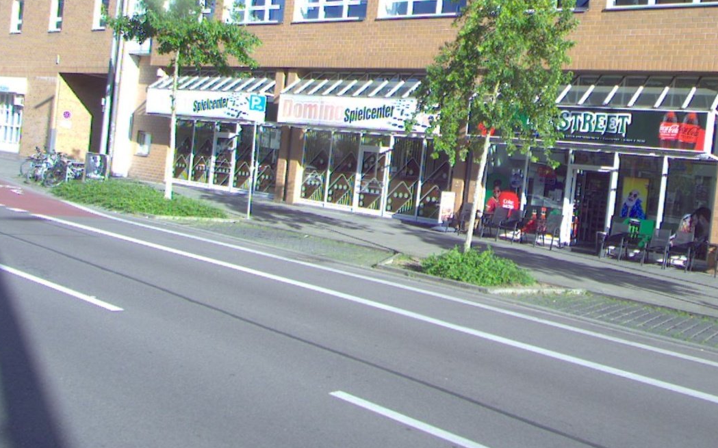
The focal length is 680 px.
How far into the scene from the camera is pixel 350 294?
32.1 ft

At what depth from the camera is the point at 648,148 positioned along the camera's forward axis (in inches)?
604

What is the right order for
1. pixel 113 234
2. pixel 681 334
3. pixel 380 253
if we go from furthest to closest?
pixel 380 253 → pixel 113 234 → pixel 681 334

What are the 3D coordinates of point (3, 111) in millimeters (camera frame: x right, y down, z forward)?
(-18290, -5709, 38489)

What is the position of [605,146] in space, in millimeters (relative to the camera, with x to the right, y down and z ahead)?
(6116, -1849, 16069)

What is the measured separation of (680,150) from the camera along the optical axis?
48.9 ft

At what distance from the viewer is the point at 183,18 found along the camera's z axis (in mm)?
18440

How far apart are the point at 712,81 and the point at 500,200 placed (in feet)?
21.9

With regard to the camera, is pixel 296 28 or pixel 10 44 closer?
pixel 296 28

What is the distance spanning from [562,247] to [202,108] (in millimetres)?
14974

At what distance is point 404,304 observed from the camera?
31.2 ft

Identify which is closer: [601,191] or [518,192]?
[518,192]

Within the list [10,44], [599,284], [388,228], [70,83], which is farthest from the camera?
[10,44]

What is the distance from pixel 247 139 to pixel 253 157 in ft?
21.7

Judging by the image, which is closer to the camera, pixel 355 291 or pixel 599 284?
pixel 355 291

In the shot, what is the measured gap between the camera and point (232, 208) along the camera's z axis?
2232 centimetres

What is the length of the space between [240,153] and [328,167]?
4.80 m

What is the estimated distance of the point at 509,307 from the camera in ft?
33.7

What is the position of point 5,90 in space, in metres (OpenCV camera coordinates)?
(-17.50, -6.51, 37.02)

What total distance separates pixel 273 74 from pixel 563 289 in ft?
55.6

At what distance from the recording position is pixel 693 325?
990 centimetres

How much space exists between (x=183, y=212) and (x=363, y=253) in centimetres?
552

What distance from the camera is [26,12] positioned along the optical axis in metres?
36.7
